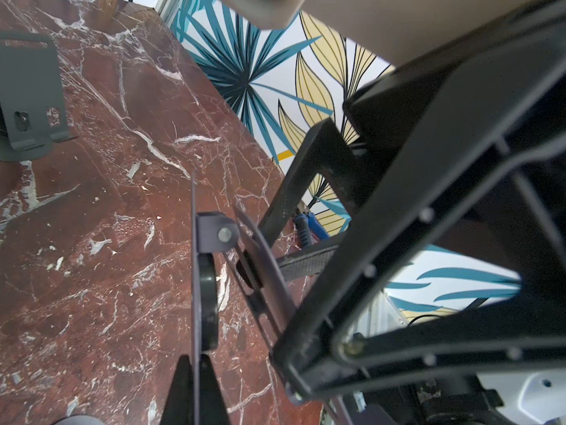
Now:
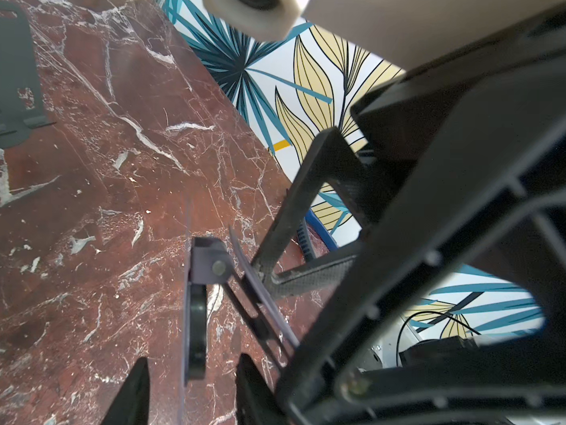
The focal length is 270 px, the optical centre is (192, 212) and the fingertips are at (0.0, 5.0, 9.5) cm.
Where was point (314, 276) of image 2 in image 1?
[306, 262]
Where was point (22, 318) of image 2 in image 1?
[49, 310]
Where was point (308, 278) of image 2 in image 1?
[300, 264]
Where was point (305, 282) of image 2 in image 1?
[298, 267]
